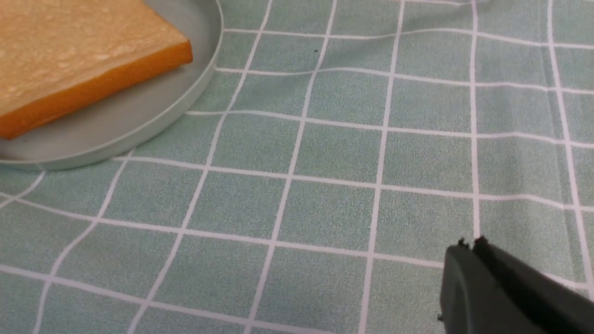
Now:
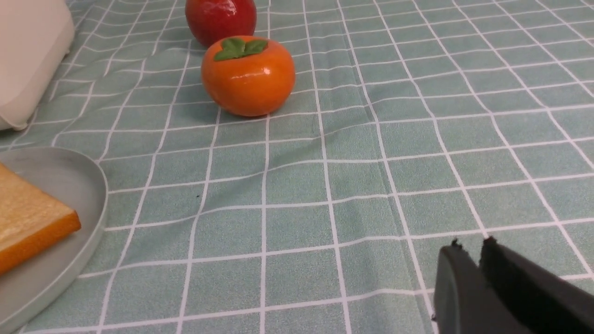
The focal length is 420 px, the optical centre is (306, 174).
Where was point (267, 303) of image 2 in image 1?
[384, 181]
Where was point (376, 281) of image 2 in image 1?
[520, 185]
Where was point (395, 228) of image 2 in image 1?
[552, 128]
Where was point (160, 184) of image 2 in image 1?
[275, 30]
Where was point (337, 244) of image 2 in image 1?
[475, 134]
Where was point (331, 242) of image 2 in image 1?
[468, 130]
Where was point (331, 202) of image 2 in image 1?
[474, 84]
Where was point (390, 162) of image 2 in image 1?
[557, 49]
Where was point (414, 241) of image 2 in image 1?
[573, 148]
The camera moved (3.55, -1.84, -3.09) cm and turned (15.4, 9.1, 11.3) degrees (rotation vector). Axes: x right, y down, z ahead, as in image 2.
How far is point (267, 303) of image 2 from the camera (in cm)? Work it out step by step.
Same point in image 1: (384, 181)
Lens distortion: small
With the camera's turn undone = (384, 181) rotated by (-15.4, -9.1, -11.3) degrees = (329, 286)
Shift in x = 329 - 267 = 62 px
Pixels from centre = 329 - 306 = 23 px
Depth = (focal length * move right - pixels from centre * move ahead) / shift = (420 * 3.55 - 23 * (-3.09)) / 62 = (1491 - (-71.07)) / 62 = 1562.07 / 62 = 25.2 cm
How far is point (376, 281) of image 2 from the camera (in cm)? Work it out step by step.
Same point in image 1: (520, 185)
Lens distortion: small
With the camera's turn undone = (520, 185) rotated by (-15.4, -9.1, -11.3) degrees = (456, 261)
Shift in x = 456 - 376 = 80 px
Pixels from centre = 456 - 306 = 150 px
Depth = (focal length * move right - pixels from centre * move ahead) / shift = (420 * 3.55 - 150 * (-3.09)) / 80 = (1491 - (-463.5)) / 80 = 1954.5 / 80 = 24.4 cm
